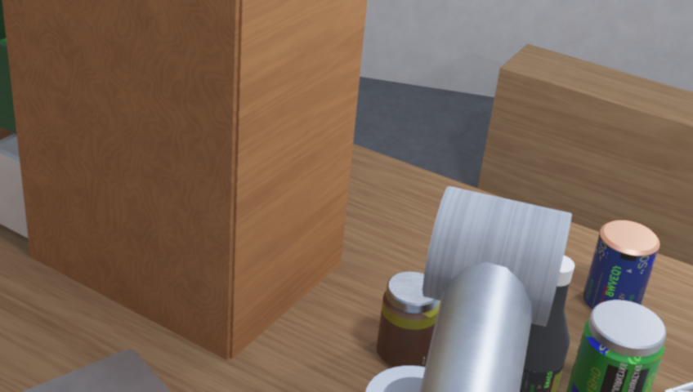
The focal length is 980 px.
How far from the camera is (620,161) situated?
2667mm

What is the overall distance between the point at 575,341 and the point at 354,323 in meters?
0.276

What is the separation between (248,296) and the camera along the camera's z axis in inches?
44.21

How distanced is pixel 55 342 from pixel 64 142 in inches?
9.13

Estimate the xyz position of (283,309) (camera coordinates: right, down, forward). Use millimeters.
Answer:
(-78, 140, 1213)

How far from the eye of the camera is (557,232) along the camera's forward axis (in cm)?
65.4

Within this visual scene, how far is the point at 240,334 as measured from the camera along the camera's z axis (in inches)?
44.83

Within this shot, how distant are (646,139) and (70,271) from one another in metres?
1.796

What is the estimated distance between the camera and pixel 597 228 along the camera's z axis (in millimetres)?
2794

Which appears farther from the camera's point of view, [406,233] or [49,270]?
[406,233]

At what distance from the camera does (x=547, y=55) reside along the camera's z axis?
2.815 metres

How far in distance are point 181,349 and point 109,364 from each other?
0.289ft

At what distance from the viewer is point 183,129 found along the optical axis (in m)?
1.014

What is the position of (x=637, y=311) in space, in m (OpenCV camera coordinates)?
(0.315, 0.125, 1.067)

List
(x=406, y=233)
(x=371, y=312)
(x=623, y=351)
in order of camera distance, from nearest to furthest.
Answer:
1. (x=623, y=351)
2. (x=371, y=312)
3. (x=406, y=233)

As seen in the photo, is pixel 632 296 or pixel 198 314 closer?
pixel 198 314

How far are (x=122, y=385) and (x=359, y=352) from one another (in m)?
0.278

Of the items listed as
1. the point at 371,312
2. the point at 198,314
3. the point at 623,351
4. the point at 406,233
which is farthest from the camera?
the point at 406,233

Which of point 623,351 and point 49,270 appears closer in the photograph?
point 623,351

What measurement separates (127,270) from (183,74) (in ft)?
0.980

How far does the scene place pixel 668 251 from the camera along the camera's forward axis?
8.901 feet

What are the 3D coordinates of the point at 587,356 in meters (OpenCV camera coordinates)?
(0.258, 0.172, 1.055)

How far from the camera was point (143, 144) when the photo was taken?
1057 millimetres
